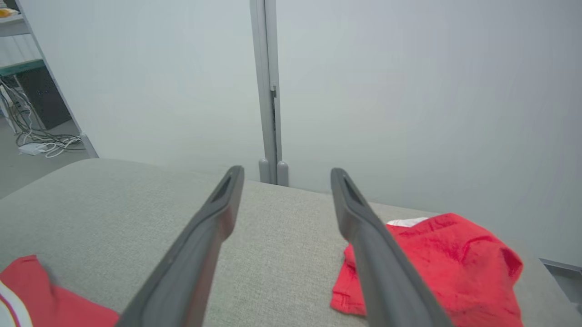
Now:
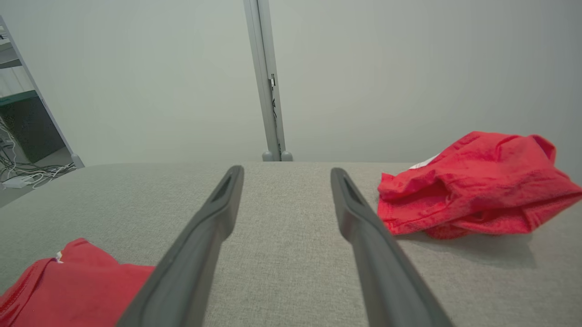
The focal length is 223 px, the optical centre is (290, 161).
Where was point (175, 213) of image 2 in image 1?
[151, 242]
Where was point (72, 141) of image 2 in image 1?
[81, 120]
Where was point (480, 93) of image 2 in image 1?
[489, 133]
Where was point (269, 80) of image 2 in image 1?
[271, 91]
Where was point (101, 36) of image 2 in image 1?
[107, 25]
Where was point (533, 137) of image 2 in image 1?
[501, 249]
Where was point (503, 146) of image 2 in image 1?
[471, 246]
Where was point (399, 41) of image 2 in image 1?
[409, 68]
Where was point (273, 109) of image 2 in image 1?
[273, 118]
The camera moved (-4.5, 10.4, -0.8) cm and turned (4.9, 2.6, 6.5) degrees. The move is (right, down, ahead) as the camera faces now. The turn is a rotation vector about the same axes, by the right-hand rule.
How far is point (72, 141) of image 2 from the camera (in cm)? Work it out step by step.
Match in image 1: (81, 120)
Lens distortion: too large to triangulate
Depth by eye ≈ 100.9 cm
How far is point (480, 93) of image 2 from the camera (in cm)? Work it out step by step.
Match in image 1: (489, 133)
Lens distortion: too large to triangulate
Depth by eye ≈ 57.1 cm
